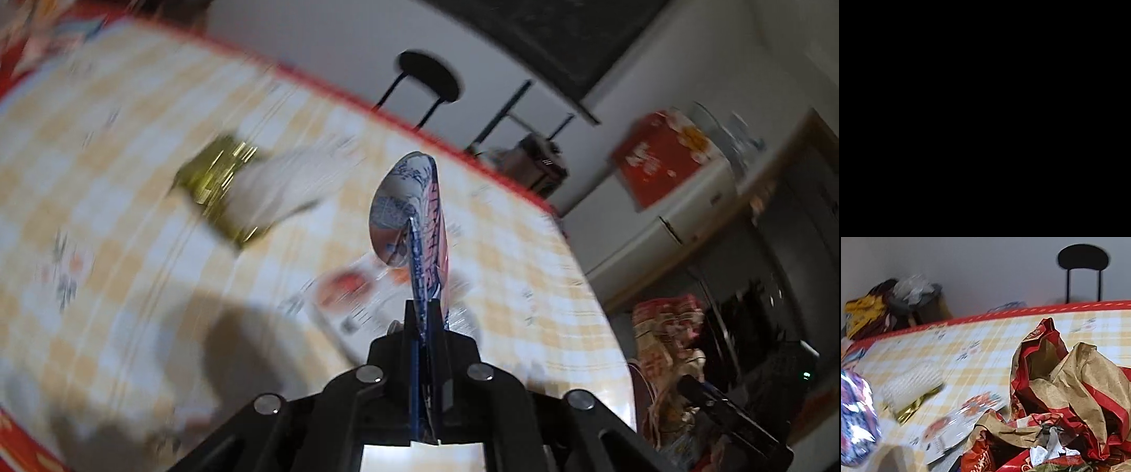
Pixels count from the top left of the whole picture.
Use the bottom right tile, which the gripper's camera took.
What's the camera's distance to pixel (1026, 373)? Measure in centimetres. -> Somewhere near 13.7 centimetres.
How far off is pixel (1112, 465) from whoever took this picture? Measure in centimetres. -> It's about 10.4 centimetres away.
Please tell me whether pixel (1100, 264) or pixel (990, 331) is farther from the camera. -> Pixel (1100, 264), by depth.
